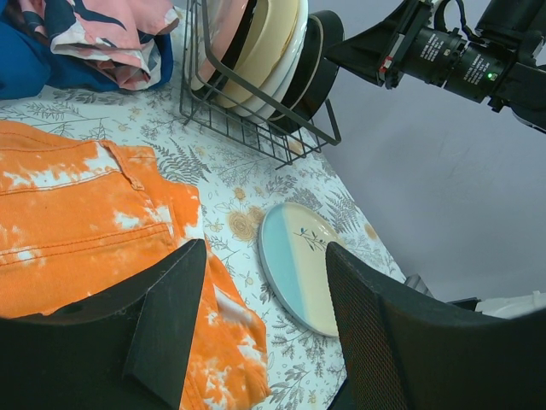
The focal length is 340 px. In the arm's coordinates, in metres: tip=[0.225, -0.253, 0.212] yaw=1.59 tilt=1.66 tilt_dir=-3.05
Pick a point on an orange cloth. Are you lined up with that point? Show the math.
Orange cloth: at (91, 215)
Where the gripper would land if it went straight down: (98, 371)
Offset right in the picture ≈ -0.057 m
Offset up in the picture ≈ 0.094 m
Picture right, in the arm's axes = (cos(yaw), sin(yaw)) = (cos(1.59), sin(1.59)) = (-0.019, 1.000)
Picture up, in the arm's axes = (-sin(yaw), cos(yaw)) = (-1.000, -0.019)
Move = offset right × picture right + offset up × picture up = -0.057 × (-0.019, 1.000) + 0.094 × (-1.000, -0.019) = (-0.093, -0.059) m
Goal = tip + move = (0.225, -0.253) + (-0.093, -0.059) = (0.132, -0.312) m
Length of the move = √((-0.093)² + (-0.059)²) = 0.110 m
Lined up (within 0.02 m)? 0.110 ≥ 0.02, so no
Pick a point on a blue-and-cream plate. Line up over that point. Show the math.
Blue-and-cream plate: at (294, 234)
Where the gripper would land if it went straight down: (98, 371)
Offset right in the picture ≈ 0.201 m
Offset up in the picture ≈ 0.240 m
Picture right, in the arm's axes = (cos(yaw), sin(yaw)) = (cos(1.59), sin(1.59)) = (-0.019, 1.000)
Picture up, in the arm's axes = (-sin(yaw), cos(yaw)) = (-1.000, -0.019)
Move = offset right × picture right + offset up × picture up = 0.201 × (-0.019, 1.000) + 0.240 × (-1.000, -0.019) = (-0.244, 0.196) m
Goal = tip + move = (0.225, -0.253) + (-0.244, 0.196) = (-0.019, -0.057) m
Length of the move = √((-0.244)² + 0.196²) = 0.313 m
Lined up already (within 0.02 m)? 0.313 ≥ 0.02, so no
